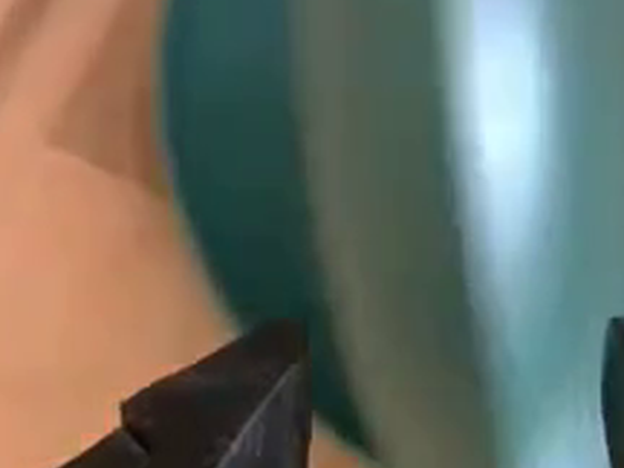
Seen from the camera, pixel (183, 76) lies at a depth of 26cm.
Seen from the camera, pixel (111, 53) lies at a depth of 28cm.
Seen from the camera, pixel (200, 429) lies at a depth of 8cm.
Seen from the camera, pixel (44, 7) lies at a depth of 27cm.
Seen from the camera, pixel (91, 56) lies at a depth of 28cm.
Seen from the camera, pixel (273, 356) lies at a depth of 9cm.
